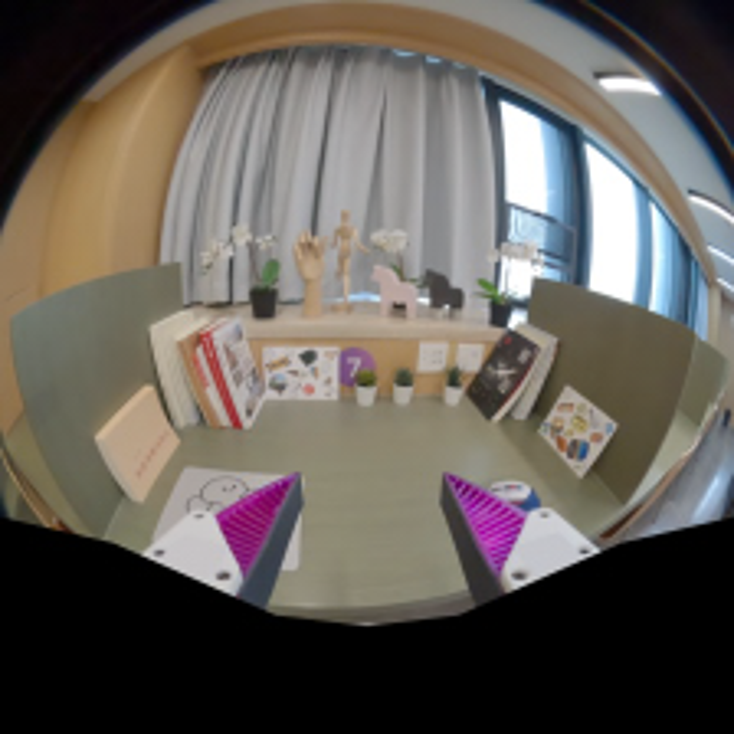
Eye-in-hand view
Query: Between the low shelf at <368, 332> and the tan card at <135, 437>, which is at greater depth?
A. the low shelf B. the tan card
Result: A
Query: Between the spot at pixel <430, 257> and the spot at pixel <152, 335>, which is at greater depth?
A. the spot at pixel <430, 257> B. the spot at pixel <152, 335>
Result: A
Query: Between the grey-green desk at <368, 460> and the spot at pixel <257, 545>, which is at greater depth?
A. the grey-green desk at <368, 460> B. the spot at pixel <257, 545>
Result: A
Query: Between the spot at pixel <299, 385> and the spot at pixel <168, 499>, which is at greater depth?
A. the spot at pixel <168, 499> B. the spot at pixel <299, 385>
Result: B
